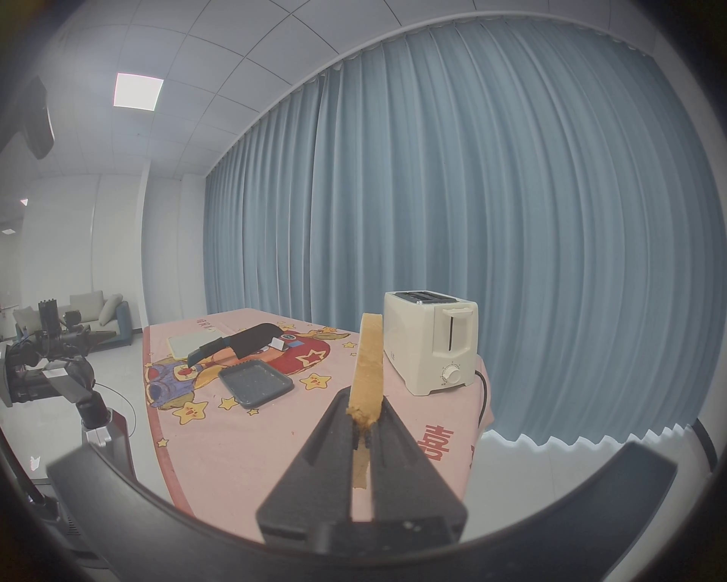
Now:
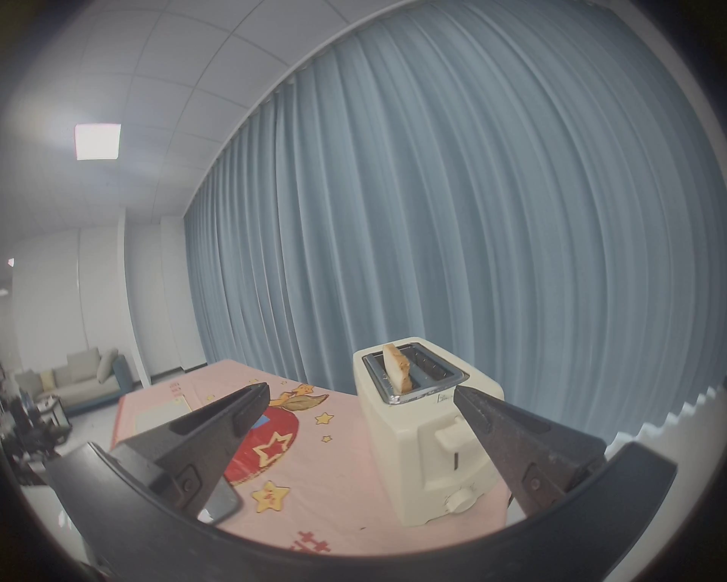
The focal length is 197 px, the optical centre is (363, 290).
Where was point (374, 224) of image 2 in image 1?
[398, 211]
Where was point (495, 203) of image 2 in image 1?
[500, 212]
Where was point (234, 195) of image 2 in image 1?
[267, 163]
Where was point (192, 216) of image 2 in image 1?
[215, 177]
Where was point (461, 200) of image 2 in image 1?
[473, 204]
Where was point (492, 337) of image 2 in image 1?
[480, 320]
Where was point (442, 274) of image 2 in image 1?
[448, 261]
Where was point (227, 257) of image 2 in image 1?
[250, 220]
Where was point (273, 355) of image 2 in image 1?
[282, 315]
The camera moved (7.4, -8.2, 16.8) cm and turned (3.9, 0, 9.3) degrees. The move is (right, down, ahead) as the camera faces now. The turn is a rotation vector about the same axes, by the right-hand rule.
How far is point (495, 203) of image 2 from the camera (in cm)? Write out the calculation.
Match in image 1: (500, 212)
Lens distortion: too large to triangulate
Depth by eye ≈ 63.6 cm
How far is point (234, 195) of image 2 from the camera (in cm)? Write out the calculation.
Match in image 1: (267, 163)
Lens distortion: too large to triangulate
Depth by eye ≈ 155.5 cm
